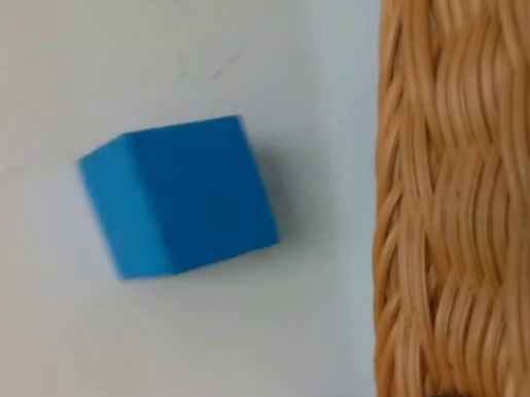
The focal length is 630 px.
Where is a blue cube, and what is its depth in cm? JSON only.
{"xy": [178, 194], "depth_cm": 22.6}
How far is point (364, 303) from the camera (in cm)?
34.3
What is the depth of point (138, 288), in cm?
26.9
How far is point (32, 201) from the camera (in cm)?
24.8
